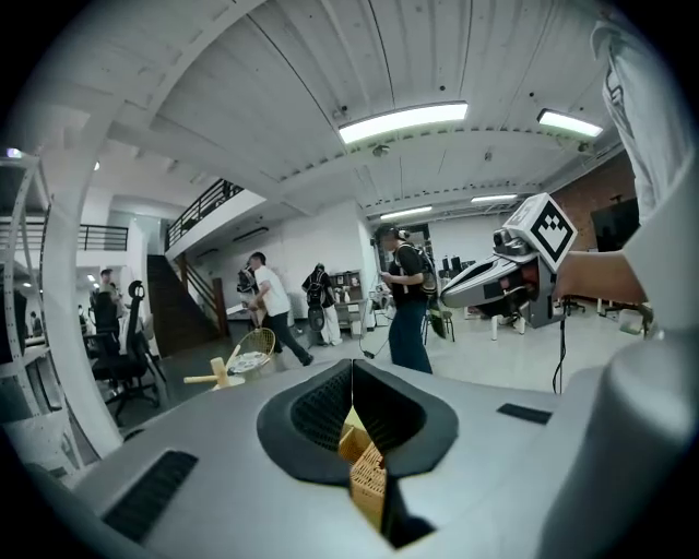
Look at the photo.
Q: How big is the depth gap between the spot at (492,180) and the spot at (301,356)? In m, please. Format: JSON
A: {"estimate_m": 0.80}
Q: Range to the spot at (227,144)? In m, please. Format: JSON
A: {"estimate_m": 1.31}
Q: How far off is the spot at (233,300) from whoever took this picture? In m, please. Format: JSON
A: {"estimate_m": 4.32}
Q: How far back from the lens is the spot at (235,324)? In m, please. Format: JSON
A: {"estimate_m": 3.94}
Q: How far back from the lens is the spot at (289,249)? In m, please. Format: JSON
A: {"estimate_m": 3.72}
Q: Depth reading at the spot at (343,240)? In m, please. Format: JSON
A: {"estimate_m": 3.41}
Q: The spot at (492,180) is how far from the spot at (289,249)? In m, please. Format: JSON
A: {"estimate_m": 5.04}
